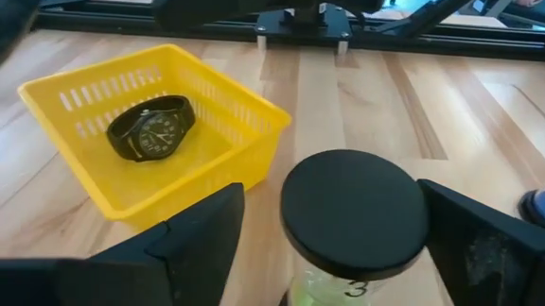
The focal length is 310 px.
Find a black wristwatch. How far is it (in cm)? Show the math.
Pixel: (152, 127)
Endpoints: (112, 147), (193, 113)
Apparent span = sqrt((193 - 112)^2 + (147 - 113)^2) = 88 px
Real span ≈ 6.3 cm
Distance from the camera = focal length * real span / apparent span = 310 * 6.3 / 88 = 22.2 cm
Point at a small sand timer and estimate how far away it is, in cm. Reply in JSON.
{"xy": [352, 214], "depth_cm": 8.7}
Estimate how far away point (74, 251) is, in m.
0.177
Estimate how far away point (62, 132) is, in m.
0.211
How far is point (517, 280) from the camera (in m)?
0.063
